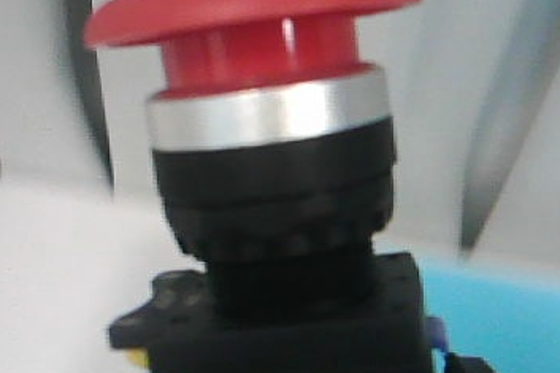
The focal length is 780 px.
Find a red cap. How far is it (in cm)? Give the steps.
Position in the image: (259, 27)
Edges: (125, 45), (398, 7)
Span in the image = √((398 - 125)² + (45 - 7)²) = 276 px
Real span ≈ 3.1 cm
Depth = focal length · real span / span in the image = 780 · 3.1 / 276 = 8.8 cm
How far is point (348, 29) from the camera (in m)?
0.088
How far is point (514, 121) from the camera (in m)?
0.447
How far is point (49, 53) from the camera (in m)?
0.440
